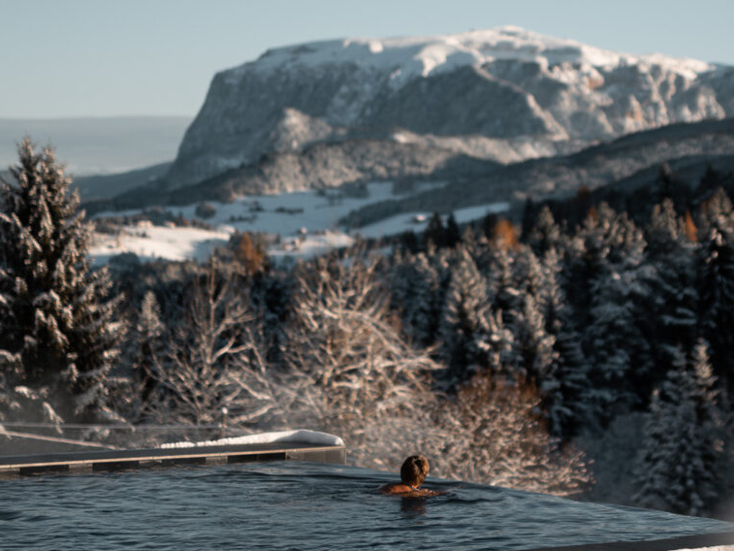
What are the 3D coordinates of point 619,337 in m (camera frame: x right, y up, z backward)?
(13.72, -3.37, -67.02)

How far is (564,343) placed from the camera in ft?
202

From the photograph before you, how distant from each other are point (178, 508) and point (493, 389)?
122 feet

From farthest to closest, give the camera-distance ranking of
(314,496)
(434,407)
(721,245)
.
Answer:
(721,245) > (434,407) > (314,496)

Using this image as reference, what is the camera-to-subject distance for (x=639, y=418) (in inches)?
2485

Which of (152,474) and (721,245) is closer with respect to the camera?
(152,474)

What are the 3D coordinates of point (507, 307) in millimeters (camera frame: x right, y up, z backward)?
(7424, -1716, -65312)

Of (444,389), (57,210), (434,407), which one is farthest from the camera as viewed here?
(444,389)

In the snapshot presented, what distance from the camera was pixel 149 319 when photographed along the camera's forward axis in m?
52.8

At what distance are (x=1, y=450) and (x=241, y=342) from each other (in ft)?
85.3

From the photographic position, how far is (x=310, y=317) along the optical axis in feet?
125

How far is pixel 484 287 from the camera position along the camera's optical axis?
6171 centimetres

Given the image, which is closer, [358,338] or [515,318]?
[358,338]

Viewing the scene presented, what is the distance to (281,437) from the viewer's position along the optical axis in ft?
52.9

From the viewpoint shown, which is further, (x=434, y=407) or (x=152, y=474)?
(x=434, y=407)

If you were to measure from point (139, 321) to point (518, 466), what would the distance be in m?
21.3

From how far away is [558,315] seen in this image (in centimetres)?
6517

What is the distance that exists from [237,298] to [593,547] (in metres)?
41.1

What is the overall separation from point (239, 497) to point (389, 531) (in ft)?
8.68

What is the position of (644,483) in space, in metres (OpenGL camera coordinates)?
(10.65, -8.00, -47.28)

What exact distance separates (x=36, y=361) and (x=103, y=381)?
68.8 inches

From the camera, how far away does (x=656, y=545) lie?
310 inches

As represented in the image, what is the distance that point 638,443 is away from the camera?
60919mm
